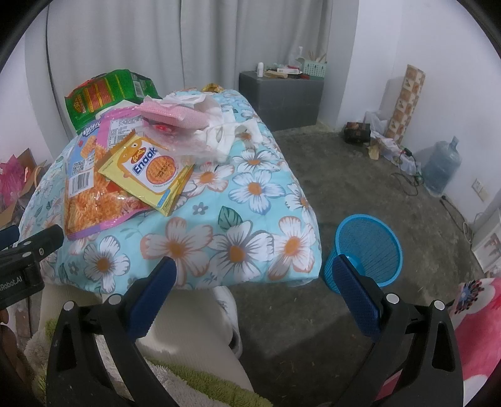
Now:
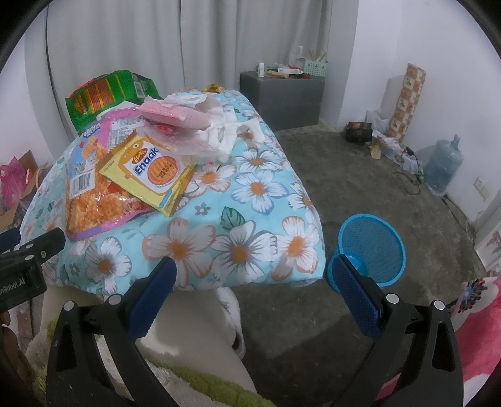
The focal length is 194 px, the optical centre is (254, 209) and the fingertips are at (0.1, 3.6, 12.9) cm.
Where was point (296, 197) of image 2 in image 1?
[293, 198]
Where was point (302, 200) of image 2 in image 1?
[299, 200]
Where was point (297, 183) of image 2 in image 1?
[294, 184]
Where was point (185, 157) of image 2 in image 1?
[184, 157]
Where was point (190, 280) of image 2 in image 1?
[187, 279]
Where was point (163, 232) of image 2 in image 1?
[161, 231]
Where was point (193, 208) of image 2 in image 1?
[191, 208]
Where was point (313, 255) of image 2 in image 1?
[309, 254]
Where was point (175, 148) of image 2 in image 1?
[174, 148]
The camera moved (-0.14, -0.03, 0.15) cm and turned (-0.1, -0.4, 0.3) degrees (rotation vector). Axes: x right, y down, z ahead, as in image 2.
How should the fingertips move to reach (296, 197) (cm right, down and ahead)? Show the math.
Match in image 1: (293, 198)
Lens distortion: small
With the camera's turn undone = (293, 198) rotated by (0.1, 0.4, -0.3) degrees = (294, 197)
Parallax in x = 294 − 296 = -2 px, too small to triangulate
Depth by eye ≈ 21.1 cm
Right of the camera = (x − centre x) × depth ÷ focal length = (296 − 254) × 21.1 ÷ 194 = 4.6 cm
Down from the camera = (y − centre y) × depth ÷ focal length = (197 − 209) × 21.1 ÷ 194 = -1.3 cm
From the fingertips = (right, down, depth) − fingertips = (4.6, -1.3, 21.1) − (0.1, 3.6, 12.9) = (4.5, -4.9, 8.2) cm
Between the fingers? no
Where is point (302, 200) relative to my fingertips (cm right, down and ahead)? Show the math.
Match in image 1: (299, 200)
Lens distortion: small
With the camera's turn undone = (299, 200) rotated by (0.1, 0.4, -0.3) degrees = (300, 199)
Parallax in x = 300 − 302 = -2 px, too small to triangulate
Depth by eye ≈ 21.3 cm
Right of the camera = (x − centre x) × depth ÷ focal length = (302 − 254) × 21.3 ÷ 194 = 5.3 cm
Down from the camera = (y − centre y) × depth ÷ focal length = (200 − 209) × 21.3 ÷ 194 = -1.0 cm
From the fingertips = (right, down, depth) − fingertips = (5.3, -1.0, 21.3) − (0.1, 3.6, 12.9) = (5.2, -4.6, 8.4) cm
Between the fingers? no
